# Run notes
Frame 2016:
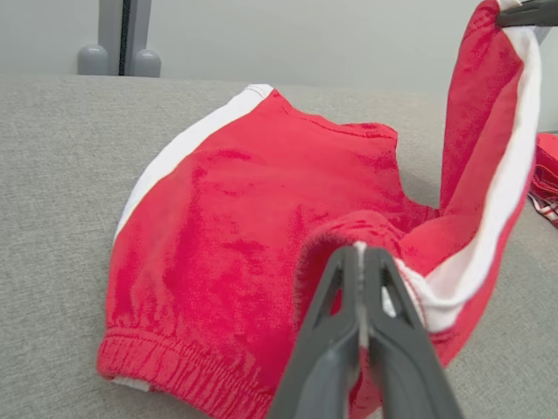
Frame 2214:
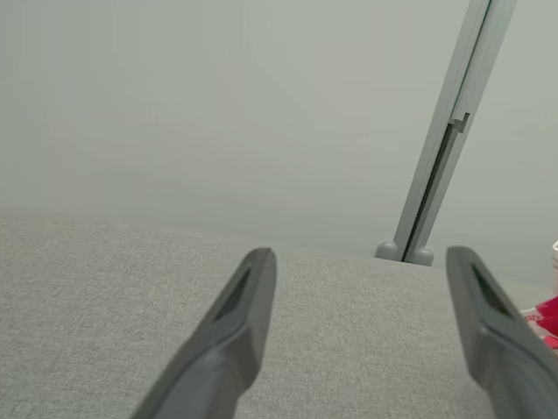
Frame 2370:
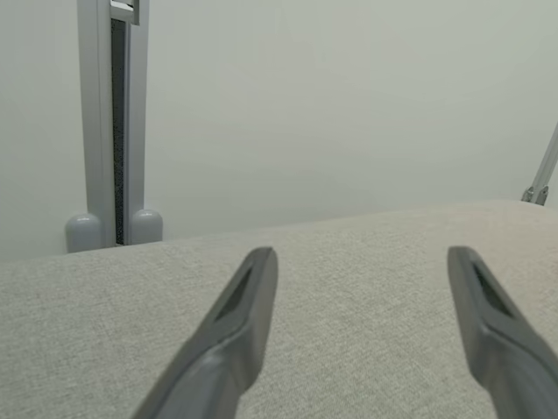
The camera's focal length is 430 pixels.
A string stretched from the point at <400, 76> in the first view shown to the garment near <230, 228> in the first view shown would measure 34.4 in.
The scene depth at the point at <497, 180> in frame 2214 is 29.2 in.
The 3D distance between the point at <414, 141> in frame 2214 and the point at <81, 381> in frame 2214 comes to 24.3 in.
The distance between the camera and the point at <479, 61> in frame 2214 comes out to 26.2 in.
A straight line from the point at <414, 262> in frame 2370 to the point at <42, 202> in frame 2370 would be 18.3 in long.
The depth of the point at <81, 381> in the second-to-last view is 10.4 in.
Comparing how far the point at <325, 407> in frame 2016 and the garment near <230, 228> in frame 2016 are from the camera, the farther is the garment near <230, 228> in frame 2016.
